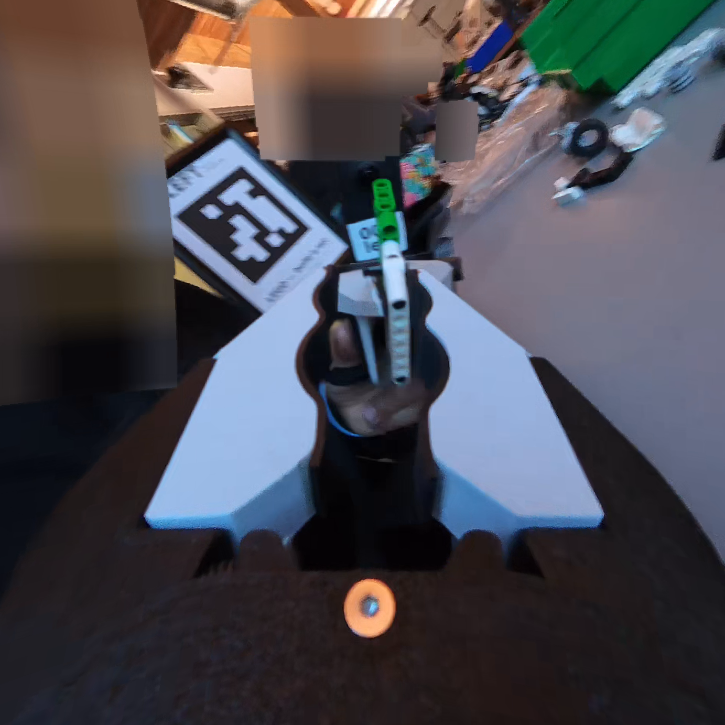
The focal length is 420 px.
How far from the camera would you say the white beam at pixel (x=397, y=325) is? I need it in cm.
15.6 cm

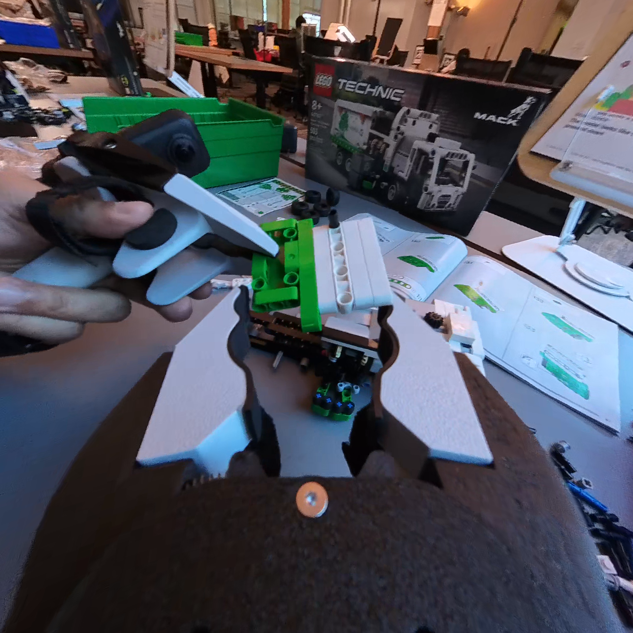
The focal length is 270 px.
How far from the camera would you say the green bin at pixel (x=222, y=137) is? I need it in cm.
44.5 cm

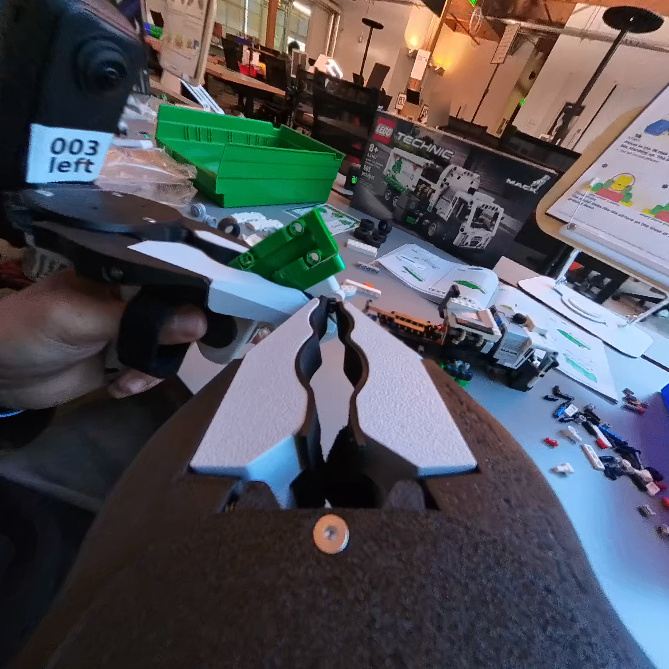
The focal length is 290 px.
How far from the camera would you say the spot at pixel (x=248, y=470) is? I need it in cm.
6.4 cm

